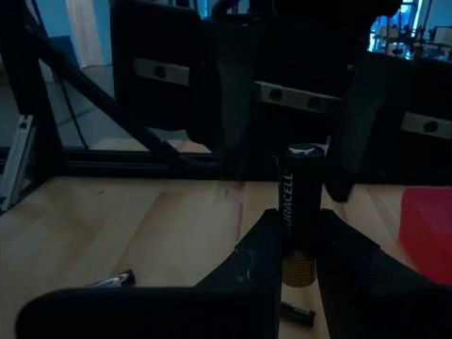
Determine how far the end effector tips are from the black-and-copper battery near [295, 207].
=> 1.5 cm
